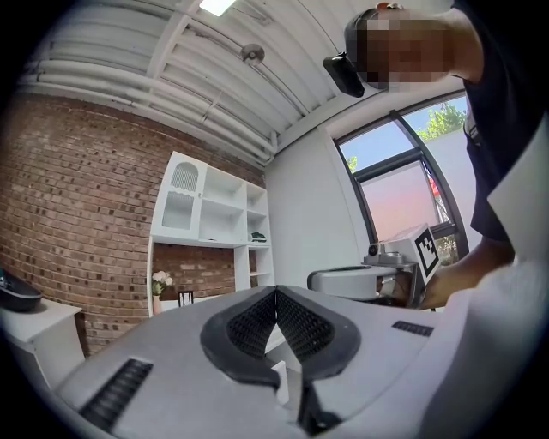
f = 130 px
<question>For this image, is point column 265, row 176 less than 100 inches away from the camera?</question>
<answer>yes</answer>
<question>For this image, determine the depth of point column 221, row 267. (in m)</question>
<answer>That's 1.20 metres.</answer>
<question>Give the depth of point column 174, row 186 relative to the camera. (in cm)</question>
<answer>That's 79 centimetres.</answer>
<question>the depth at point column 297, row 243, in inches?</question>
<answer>Its depth is about 58 inches.</answer>
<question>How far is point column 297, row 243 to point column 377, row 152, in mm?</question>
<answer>Looks like 1565 millimetres.</answer>
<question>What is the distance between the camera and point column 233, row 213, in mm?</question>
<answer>Somewhere near 1303 millimetres.</answer>
